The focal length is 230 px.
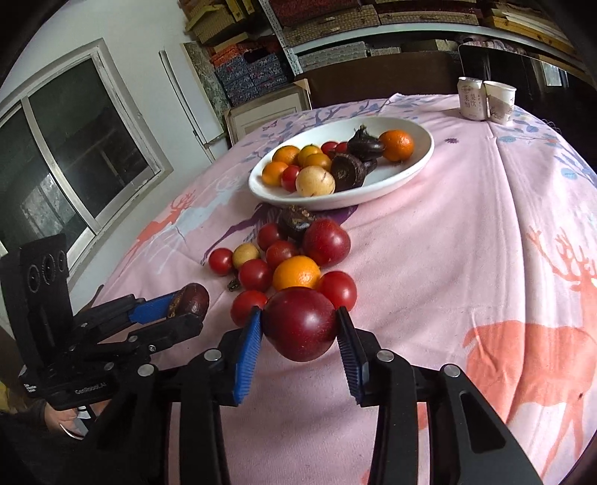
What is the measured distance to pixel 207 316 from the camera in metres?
0.202

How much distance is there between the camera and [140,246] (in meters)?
0.369

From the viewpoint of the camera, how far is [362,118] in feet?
1.124

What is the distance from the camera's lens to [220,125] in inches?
55.87

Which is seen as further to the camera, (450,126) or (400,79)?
(400,79)

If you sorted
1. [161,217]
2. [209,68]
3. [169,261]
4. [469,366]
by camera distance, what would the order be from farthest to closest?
[209,68] > [161,217] > [169,261] > [469,366]

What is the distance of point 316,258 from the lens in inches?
7.03

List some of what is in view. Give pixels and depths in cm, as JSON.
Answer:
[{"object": "dark red plum", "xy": [300, 323], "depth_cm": 10.2}]

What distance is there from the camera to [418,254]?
0.552 feet

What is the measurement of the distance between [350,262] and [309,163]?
0.141 meters

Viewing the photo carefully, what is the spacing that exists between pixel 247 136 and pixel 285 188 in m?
0.517

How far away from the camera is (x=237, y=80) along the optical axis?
1.238m

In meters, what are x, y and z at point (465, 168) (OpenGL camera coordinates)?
(0.205, 0.107, -0.217)

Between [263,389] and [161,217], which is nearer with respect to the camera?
[263,389]

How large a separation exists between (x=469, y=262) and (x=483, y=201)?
0.288 ft

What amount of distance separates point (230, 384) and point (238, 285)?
15.1cm

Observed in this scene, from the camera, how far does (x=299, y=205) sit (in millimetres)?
219

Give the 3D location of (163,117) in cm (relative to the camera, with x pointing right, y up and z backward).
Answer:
(-85.4, 85.2, -105.5)
